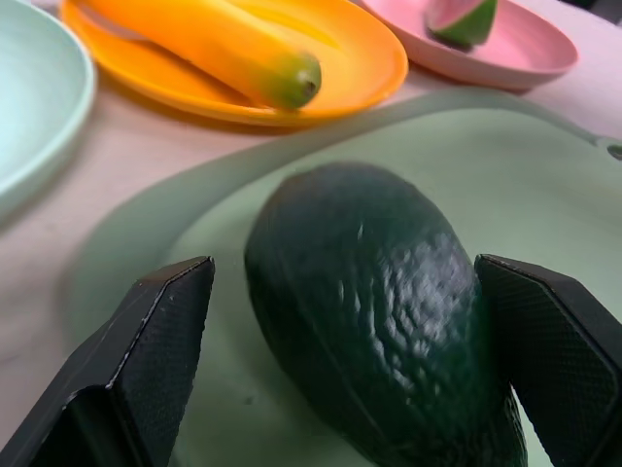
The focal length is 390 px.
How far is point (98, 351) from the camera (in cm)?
6.1
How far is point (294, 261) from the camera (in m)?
0.08
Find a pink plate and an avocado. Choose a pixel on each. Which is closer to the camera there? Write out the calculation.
Pink plate: pixel (528, 53), depth ≈ 33.2 cm
Avocado: pixel (370, 306), depth ≈ 7.4 cm
Depths: 7.4 < 33.2
Closer to the camera: avocado
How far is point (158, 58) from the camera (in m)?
0.20
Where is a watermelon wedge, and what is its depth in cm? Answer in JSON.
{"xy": [459, 21], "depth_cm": 28.5}
